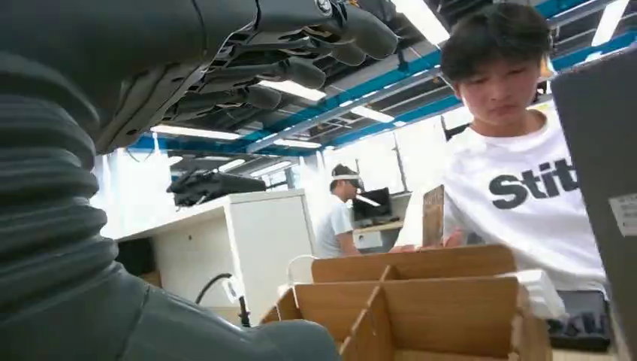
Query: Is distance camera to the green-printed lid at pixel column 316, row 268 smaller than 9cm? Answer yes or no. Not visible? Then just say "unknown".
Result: unknown
